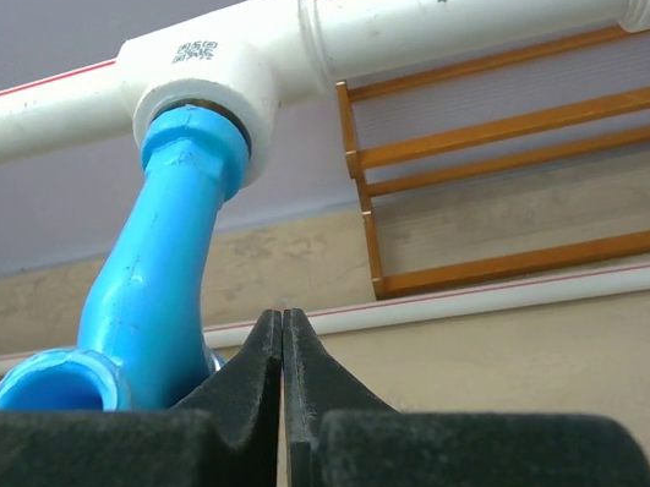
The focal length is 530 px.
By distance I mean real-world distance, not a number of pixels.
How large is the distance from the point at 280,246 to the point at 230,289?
8.7 centimetres

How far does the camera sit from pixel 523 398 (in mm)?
463

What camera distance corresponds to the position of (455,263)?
590mm

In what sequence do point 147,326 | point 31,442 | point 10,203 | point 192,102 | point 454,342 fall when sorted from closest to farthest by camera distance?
point 31,442, point 147,326, point 192,102, point 454,342, point 10,203

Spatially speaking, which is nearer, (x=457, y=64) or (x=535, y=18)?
(x=535, y=18)

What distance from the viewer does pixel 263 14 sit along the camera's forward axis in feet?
0.498

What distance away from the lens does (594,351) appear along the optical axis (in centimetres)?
47.7

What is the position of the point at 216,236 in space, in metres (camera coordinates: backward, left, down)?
(-0.739, 0.154, -0.009)

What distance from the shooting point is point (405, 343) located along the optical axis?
1.744 ft

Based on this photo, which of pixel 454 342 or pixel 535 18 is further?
pixel 454 342

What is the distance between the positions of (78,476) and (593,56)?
2.151 feet

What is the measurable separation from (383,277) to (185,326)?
0.483 meters

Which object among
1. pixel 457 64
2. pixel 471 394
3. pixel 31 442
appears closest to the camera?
pixel 31 442

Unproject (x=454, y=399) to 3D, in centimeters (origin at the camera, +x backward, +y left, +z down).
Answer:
(-47.6, -11.5, 13.9)

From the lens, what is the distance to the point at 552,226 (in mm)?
593

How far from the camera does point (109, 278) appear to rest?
0.097 meters

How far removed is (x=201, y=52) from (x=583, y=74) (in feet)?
1.832

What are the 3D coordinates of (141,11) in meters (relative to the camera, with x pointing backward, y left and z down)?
(-0.546, 0.191, -0.240)

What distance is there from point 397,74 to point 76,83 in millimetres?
467

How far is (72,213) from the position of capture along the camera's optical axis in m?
0.741

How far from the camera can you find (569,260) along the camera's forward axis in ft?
1.763

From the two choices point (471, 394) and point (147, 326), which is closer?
point (147, 326)

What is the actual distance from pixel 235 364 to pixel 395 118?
546mm
